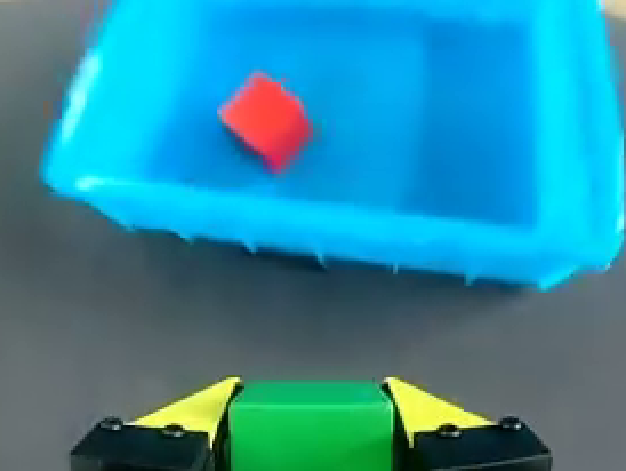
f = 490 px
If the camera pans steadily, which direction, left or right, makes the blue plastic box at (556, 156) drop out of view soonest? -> Left.
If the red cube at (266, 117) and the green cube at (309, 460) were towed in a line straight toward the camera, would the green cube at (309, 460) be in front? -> Yes.
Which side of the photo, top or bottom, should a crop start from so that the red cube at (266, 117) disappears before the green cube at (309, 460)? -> Top.
